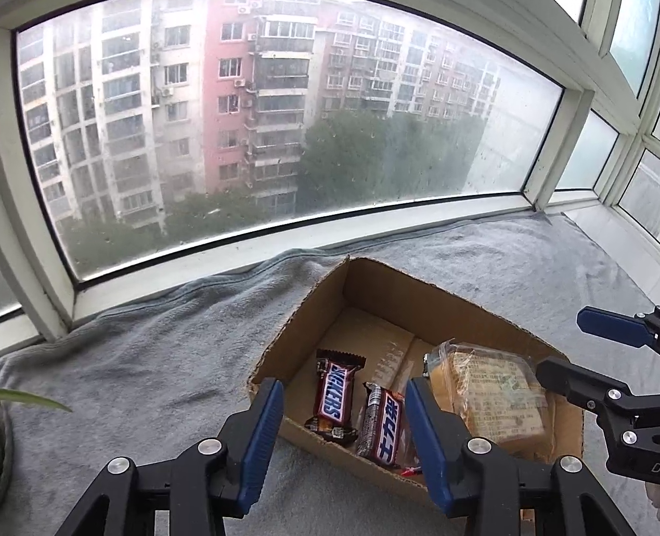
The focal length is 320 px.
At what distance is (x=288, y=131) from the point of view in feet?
1.03

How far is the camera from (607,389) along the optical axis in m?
0.09

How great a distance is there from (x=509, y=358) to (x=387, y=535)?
0.17 metres

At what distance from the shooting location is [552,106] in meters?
0.48

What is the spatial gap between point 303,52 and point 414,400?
0.31 meters

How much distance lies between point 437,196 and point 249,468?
19.86 inches

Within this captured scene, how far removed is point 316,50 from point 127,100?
0.18m

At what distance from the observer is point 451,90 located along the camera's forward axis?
0.37 metres

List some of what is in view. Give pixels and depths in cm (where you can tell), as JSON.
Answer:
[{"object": "clear-wrapped sandwich bread pack", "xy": [494, 400]}, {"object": "open cardboard box", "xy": [299, 322], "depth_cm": 24.4}]

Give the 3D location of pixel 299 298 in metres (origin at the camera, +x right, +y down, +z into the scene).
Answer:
(-0.032, 0.031, 0.334)

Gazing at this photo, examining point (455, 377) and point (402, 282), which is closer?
point (455, 377)

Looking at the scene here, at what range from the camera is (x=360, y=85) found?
0.31 m

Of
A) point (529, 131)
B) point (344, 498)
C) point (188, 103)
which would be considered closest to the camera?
point (344, 498)

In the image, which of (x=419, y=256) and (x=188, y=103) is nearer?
(x=188, y=103)

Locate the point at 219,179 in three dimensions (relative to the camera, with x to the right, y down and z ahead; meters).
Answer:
(-0.114, -0.094, 0.309)

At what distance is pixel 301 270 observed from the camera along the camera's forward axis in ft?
1.15

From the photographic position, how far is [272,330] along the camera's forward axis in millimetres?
298

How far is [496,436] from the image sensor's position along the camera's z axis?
0.17 metres
